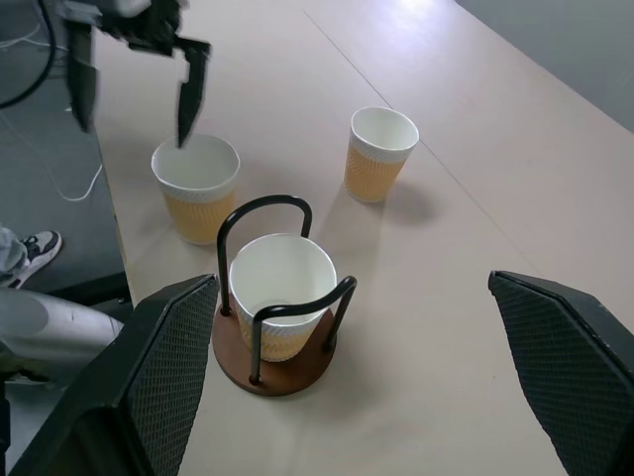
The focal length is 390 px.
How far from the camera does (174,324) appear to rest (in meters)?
0.076

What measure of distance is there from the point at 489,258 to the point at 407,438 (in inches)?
8.79

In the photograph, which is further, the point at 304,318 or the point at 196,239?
the point at 196,239

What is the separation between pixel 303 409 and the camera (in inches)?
12.06

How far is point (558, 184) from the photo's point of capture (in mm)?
538

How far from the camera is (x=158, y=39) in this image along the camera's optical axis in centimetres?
30.1

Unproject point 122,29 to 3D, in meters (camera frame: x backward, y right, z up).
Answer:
(-0.289, -0.141, 0.157)

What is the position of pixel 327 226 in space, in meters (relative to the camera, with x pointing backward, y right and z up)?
(-0.417, 0.017, 0.013)

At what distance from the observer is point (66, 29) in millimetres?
278

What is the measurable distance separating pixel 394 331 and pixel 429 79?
0.466 m

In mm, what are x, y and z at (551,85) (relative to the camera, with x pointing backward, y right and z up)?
(-719, 444, 285)

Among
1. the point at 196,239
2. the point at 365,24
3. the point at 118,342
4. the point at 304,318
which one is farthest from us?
the point at 365,24

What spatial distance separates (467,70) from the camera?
68.9cm

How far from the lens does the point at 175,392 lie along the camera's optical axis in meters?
0.074

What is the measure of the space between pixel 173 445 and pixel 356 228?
1.191 feet

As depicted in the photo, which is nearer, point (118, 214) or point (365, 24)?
point (118, 214)

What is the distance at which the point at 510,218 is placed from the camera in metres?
0.479

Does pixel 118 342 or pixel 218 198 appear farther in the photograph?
pixel 218 198

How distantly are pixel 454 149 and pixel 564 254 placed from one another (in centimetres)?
19.3

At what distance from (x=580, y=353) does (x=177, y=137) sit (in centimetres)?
31.2

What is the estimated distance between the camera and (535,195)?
514 mm

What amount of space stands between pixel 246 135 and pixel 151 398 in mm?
448

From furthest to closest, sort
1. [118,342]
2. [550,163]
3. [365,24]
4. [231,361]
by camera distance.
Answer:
[365,24], [550,163], [231,361], [118,342]
